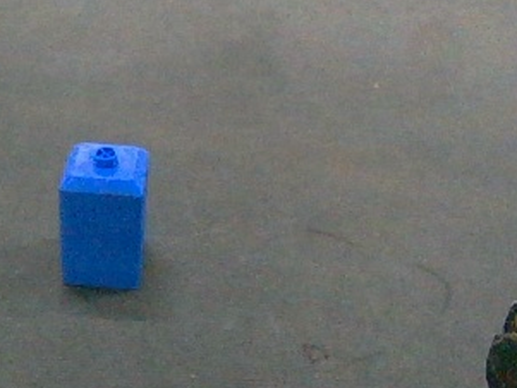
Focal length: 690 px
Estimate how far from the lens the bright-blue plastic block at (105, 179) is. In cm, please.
36.7 cm

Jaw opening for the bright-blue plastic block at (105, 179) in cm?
4.5 cm

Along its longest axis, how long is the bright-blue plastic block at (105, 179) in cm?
8.2 cm

